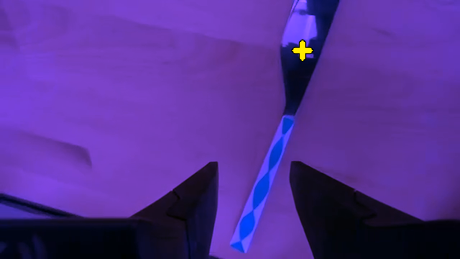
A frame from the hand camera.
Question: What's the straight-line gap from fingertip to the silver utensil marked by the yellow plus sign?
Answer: 6.0cm

